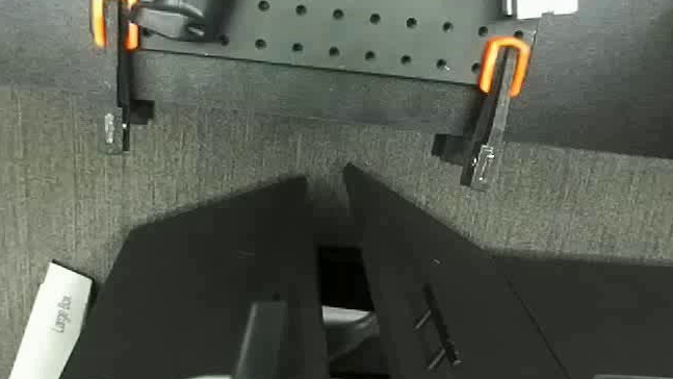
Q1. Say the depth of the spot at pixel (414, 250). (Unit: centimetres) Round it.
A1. The camera is 104 cm from the spot at pixel (414, 250).

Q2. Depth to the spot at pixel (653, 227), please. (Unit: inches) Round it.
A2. 55 in or so.

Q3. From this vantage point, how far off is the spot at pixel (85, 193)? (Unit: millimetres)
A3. About 1340 mm.

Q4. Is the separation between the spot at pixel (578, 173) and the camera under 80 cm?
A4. No.

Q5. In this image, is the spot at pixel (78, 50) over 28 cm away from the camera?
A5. Yes.

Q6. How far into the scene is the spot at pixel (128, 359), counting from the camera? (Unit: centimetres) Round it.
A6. Roughly 86 cm.

